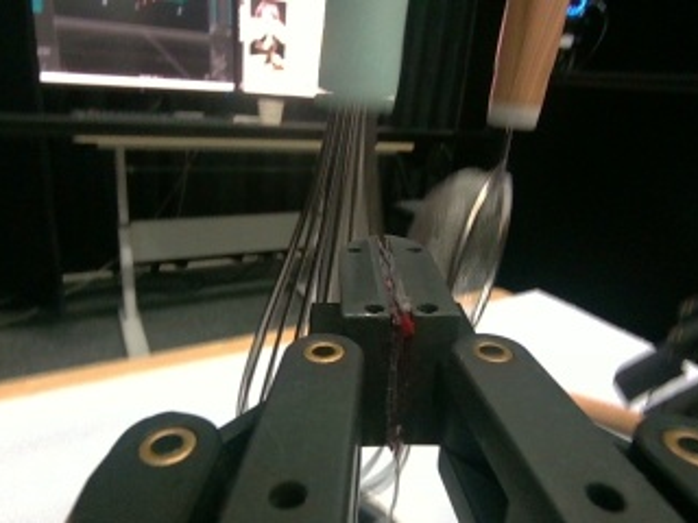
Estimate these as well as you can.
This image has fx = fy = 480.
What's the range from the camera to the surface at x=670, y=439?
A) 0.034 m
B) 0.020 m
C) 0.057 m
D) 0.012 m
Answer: C) 0.057 m
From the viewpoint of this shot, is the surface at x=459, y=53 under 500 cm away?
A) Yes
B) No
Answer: A) Yes
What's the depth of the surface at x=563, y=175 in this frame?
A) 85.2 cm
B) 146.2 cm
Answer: B) 146.2 cm
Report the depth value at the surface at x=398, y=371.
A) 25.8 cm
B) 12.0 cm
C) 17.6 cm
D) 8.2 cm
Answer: D) 8.2 cm
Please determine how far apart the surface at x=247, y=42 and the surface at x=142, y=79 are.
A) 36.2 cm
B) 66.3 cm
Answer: A) 36.2 cm
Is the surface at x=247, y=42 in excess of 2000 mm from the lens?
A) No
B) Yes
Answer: A) No
